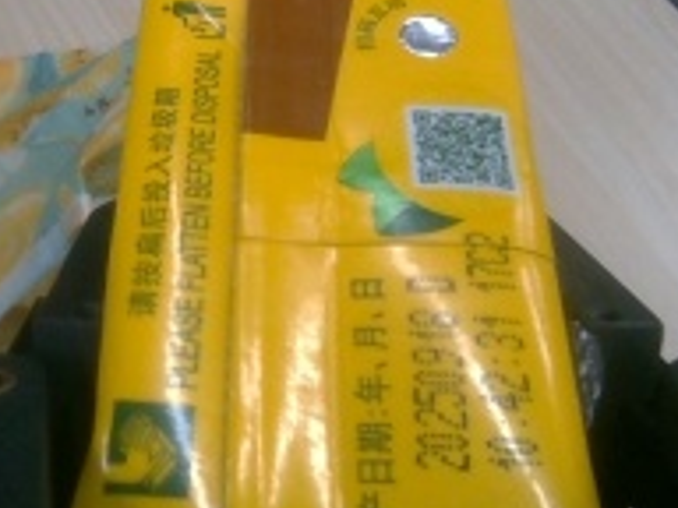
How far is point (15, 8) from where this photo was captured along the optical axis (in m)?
0.325

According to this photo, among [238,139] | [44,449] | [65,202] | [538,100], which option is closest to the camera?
[44,449]

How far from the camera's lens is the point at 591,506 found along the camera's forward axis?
7.0 centimetres

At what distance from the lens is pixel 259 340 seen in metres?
0.073

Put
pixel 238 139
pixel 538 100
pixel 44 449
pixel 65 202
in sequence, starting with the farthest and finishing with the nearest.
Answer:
pixel 538 100 → pixel 65 202 → pixel 238 139 → pixel 44 449

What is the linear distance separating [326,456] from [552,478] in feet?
0.063

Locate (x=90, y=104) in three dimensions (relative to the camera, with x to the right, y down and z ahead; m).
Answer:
(-0.093, -0.056, 0.275)

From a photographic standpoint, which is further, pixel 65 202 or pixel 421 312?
pixel 65 202

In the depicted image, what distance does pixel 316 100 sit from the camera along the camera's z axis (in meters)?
0.083

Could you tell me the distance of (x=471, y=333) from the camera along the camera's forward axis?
0.075 metres

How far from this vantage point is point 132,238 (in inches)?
3.00

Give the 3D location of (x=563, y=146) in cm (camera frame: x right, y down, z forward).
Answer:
(10.1, -5.0, 36.5)

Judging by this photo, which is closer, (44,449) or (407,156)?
(44,449)

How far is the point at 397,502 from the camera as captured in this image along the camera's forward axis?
6.8 cm

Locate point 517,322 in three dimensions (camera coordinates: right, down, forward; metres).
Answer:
(0.016, 0.006, 0.075)

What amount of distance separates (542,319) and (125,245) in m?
0.041

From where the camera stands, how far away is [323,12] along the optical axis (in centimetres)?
8.8

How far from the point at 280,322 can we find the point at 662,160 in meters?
0.343

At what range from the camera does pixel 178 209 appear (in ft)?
0.255

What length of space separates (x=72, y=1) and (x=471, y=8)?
0.294 meters

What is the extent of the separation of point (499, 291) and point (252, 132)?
30 mm

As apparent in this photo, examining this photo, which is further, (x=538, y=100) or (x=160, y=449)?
(x=538, y=100)
